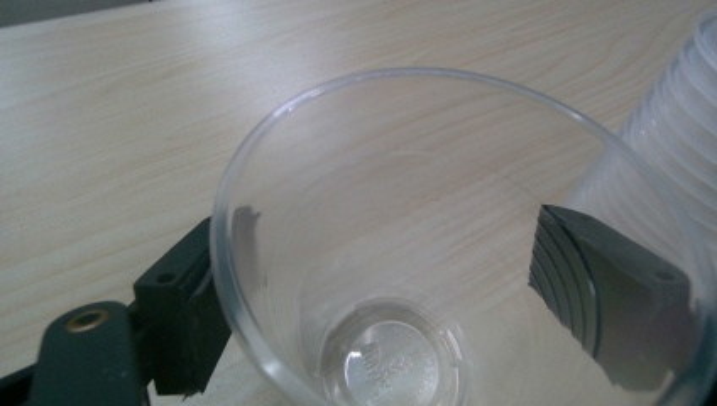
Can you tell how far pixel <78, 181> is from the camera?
175 millimetres.
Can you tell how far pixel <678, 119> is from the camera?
97 millimetres.
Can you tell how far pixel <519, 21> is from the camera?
308 millimetres.
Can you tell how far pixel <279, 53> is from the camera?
256 millimetres.
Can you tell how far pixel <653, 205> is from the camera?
90 millimetres.
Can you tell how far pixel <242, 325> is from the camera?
78 millimetres.
